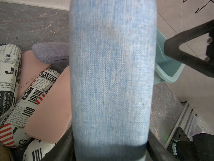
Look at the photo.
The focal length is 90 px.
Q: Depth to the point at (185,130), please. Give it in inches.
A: 16.4in
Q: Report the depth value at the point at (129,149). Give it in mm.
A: 66mm
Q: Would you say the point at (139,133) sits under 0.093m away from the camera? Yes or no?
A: yes
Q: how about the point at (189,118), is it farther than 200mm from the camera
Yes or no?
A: yes
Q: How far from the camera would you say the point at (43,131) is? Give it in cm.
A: 16.6cm
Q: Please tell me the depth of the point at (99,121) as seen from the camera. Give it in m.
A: 0.063m
